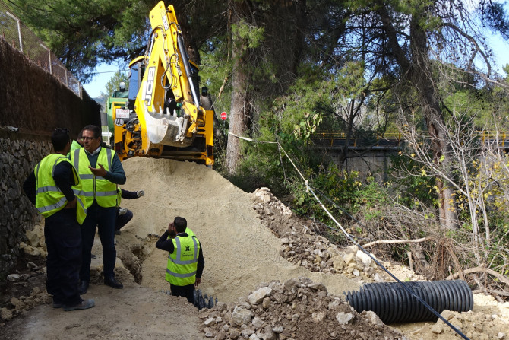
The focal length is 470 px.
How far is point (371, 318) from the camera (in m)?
4.754
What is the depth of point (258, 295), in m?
4.867
